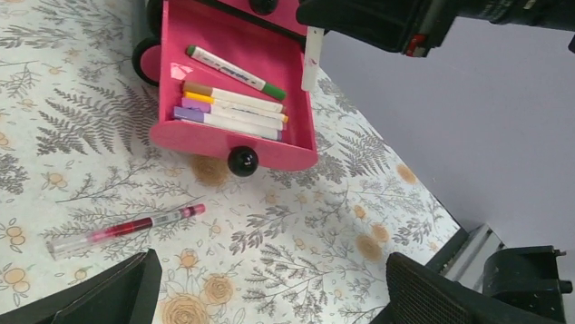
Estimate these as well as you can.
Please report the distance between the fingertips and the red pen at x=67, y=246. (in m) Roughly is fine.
0.22 meters
